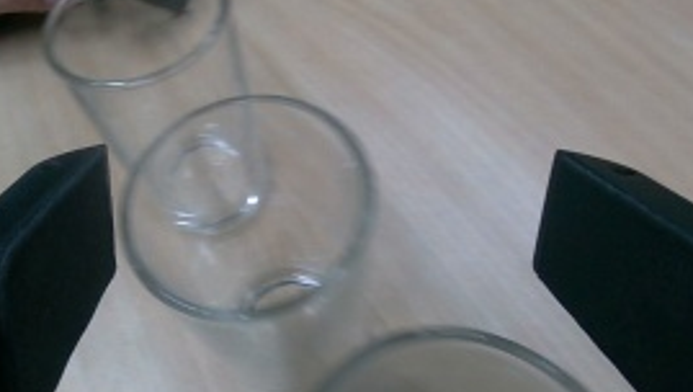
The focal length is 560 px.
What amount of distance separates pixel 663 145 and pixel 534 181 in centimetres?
6.1

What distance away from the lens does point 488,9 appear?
1.053ft

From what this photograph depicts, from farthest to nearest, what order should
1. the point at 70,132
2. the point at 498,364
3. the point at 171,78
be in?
1. the point at 70,132
2. the point at 171,78
3. the point at 498,364

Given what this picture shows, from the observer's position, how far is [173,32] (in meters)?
0.207

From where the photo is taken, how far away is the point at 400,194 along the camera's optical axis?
0.261m

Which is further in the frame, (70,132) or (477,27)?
(477,27)

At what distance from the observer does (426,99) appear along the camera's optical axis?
0.288 metres

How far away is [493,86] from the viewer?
0.291 m

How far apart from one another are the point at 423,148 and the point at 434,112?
23mm

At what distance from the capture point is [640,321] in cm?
8.1

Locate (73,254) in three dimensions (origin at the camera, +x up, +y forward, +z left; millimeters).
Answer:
(-8, 75, 38)

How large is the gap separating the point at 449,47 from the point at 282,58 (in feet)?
0.298

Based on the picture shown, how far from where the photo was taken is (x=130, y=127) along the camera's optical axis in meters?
0.174

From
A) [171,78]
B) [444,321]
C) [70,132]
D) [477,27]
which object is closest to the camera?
[171,78]

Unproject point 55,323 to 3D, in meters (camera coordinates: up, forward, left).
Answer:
(-0.017, 0.070, 0.038)

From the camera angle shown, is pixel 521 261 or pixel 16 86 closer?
pixel 521 261

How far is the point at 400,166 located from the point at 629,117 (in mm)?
109

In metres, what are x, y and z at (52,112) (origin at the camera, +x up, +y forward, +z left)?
(0.047, 0.293, 0.164)

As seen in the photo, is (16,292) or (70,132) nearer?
(16,292)

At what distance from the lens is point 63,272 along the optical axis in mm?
72

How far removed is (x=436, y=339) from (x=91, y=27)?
15.6 cm

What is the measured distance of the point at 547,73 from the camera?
29.5 centimetres

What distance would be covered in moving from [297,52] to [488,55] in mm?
102
